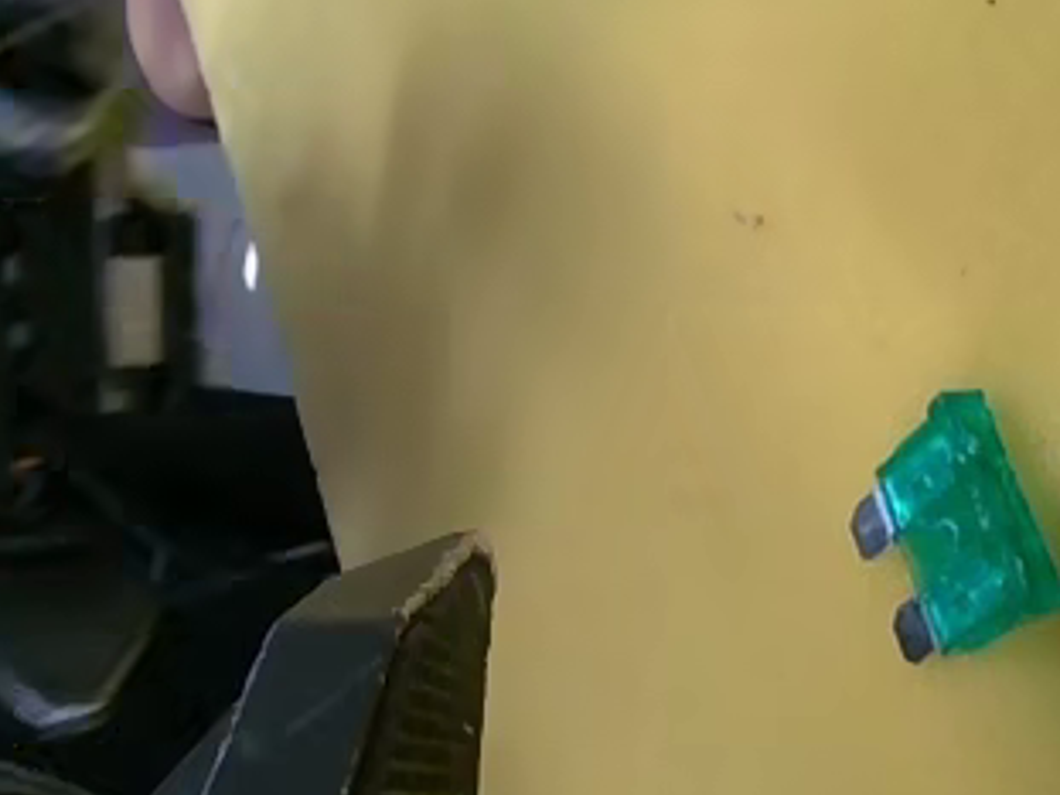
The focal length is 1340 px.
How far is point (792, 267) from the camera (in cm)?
13.1
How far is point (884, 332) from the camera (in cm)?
11.9
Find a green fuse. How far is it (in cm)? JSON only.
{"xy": [945, 503], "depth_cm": 10.6}
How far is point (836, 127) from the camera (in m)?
0.125
